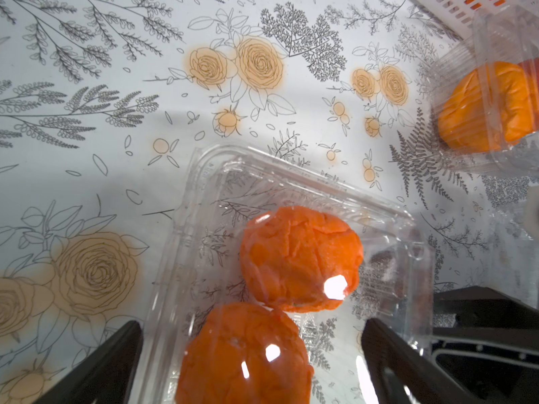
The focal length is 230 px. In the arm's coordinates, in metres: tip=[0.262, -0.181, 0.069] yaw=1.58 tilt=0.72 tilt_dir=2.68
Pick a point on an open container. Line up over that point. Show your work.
Open container: pixel (199, 174)
Spot straight below the gripper: (218, 298)
Offset right in the image ≈ -0.014 m
Offset up in the image ≈ 0.075 m
Image right, in the arm's axes = (cos(yaw), sin(yaw)) = (cos(1.58), sin(1.58)) = (-0.009, 1.000)
Image up, in the arm's axes = (-sin(yaw), cos(yaw)) = (-1.000, -0.009)
Move = offset right × image right + offset up × image up = -0.014 × (-0.009, 1.000) + 0.075 × (-1.000, -0.009) = (-0.075, -0.015) m
Target = tip + move = (0.262, -0.181) + (-0.075, -0.015) = (0.187, -0.196) m
Length of the move = √((-0.075)² + (-0.015)²) = 0.076 m
Already lined up (within 0.02 m)? 0.076 ≥ 0.02, so no
